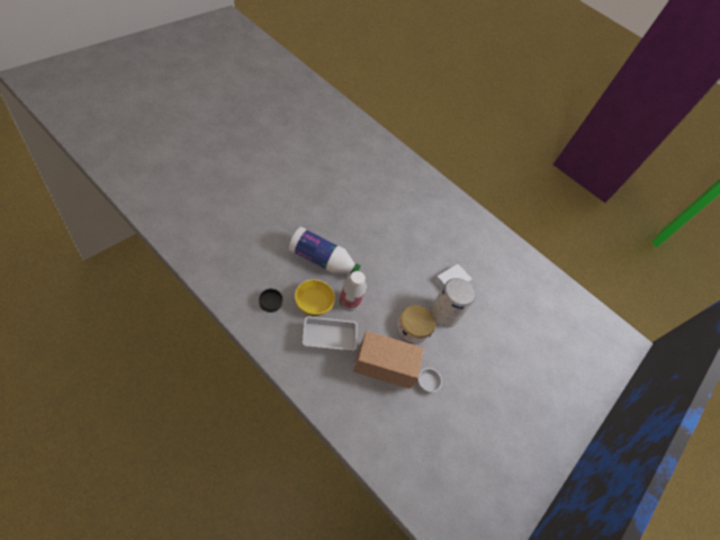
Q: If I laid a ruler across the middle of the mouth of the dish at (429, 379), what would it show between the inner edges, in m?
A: About 0.049 m
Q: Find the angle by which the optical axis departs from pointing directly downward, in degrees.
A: About 36 deg
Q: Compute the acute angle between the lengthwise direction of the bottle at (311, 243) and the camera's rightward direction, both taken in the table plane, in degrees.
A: About 26 deg
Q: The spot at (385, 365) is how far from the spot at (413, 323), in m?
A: About 0.142 m
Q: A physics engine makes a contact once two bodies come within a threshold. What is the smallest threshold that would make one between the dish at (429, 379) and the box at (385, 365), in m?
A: About 0.009 m
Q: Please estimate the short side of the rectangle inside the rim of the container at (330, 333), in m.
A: About 0.063 m
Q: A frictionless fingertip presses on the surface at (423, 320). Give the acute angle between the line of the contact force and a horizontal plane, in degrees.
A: About 90 deg
